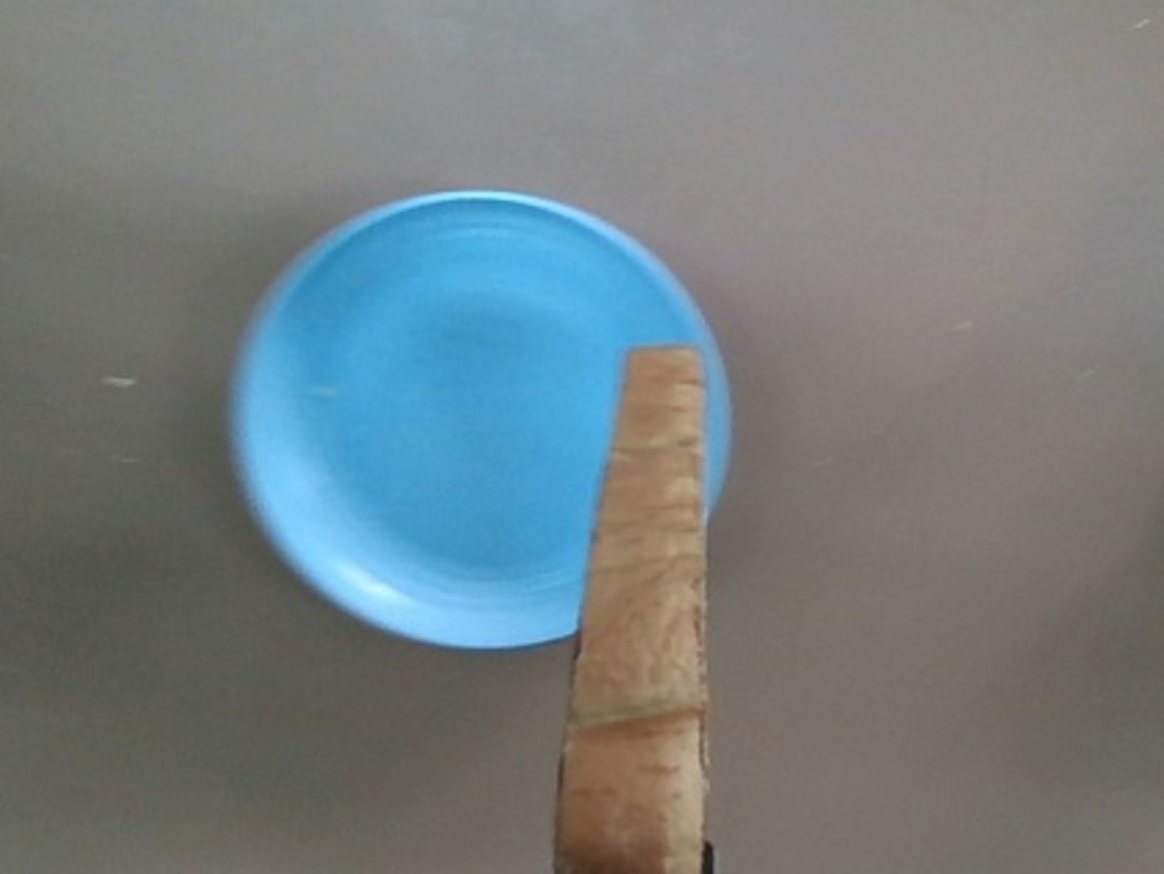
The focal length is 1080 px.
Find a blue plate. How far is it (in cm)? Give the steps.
Location: (430, 366)
Opposite edges: (296, 566), (650, 256)
Apparent size = √((650 - 296)² + (566 - 256)²) = 471 px
Physical size ≈ 20.0 cm
Distance from the camera = focal length × physical size / apparent size = 1080 × 20.0 / 471 = 45.9 cm
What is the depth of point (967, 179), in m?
0.48
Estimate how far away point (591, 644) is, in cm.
15.2
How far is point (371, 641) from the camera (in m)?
0.50
